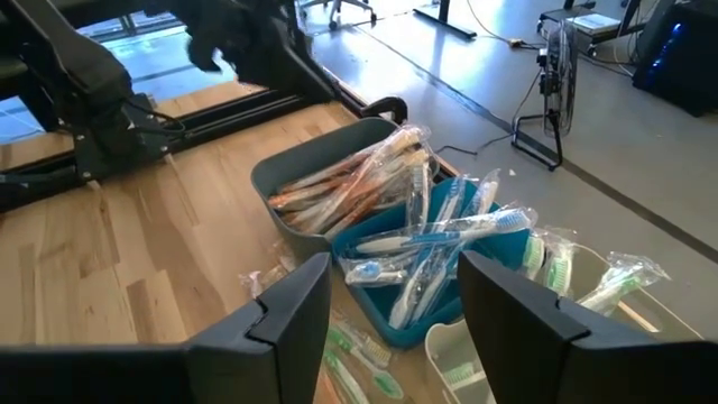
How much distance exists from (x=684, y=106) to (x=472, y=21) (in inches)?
66.42

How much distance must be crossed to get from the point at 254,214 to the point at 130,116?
275mm

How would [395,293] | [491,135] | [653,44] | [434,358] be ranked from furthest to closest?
[653,44], [491,135], [395,293], [434,358]

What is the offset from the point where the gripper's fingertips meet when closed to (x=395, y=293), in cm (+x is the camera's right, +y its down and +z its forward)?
(1.9, 7.5, 26.1)

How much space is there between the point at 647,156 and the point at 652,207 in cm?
40.1

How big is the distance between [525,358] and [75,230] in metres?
0.573

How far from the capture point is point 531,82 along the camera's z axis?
240.5 cm

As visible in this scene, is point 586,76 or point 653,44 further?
point 586,76

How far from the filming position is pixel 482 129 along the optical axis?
6.742 ft

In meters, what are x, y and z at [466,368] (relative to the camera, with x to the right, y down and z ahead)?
(0.084, 0.141, 0.303)

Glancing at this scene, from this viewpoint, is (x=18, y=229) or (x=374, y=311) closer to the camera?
(x=374, y=311)

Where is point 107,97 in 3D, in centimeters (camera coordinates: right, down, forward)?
(-34.4, -13.8, 47.6)

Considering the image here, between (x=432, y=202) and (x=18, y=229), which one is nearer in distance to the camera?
(x=432, y=202)

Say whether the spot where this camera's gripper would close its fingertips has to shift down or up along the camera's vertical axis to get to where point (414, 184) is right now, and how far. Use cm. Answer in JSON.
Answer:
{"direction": "up", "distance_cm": 3.8}

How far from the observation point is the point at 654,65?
2247 mm

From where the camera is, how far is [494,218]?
34.3 cm

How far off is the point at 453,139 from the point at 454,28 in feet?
4.942

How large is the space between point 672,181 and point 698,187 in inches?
4.17

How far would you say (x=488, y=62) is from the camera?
8.619 feet

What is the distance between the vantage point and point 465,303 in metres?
0.099

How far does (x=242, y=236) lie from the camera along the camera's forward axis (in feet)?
1.508

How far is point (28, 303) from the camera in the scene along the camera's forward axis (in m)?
0.395

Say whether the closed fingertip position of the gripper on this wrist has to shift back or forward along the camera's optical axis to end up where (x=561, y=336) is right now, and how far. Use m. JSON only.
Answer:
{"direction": "back", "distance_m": 0.050}

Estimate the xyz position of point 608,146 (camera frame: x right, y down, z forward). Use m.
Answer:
(1.306, -0.296, 1.938)

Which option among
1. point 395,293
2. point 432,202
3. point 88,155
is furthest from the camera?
point 88,155

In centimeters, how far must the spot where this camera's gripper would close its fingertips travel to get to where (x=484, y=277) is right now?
2.9

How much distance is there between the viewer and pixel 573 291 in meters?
0.315
